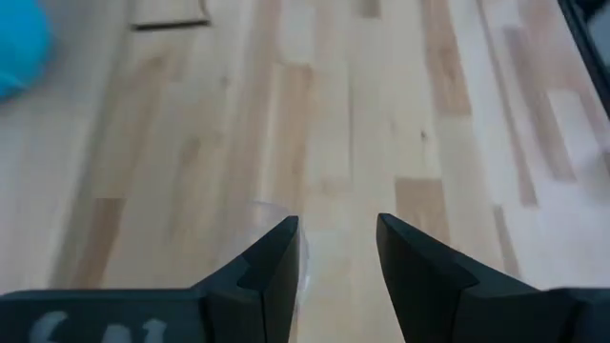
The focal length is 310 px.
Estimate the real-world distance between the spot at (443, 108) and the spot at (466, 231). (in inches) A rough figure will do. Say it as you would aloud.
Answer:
Five inches.
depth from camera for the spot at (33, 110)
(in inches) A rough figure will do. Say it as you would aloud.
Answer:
Fourteen inches.
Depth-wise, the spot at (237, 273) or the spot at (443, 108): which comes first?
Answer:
The spot at (237, 273).
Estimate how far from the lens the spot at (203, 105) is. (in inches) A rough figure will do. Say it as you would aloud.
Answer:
Fourteen inches.
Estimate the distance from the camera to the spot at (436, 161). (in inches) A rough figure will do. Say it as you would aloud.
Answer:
Twelve inches.
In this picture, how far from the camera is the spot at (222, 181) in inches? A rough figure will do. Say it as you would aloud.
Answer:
Twelve inches.
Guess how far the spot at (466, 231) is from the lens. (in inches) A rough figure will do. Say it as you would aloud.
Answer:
Eleven inches.
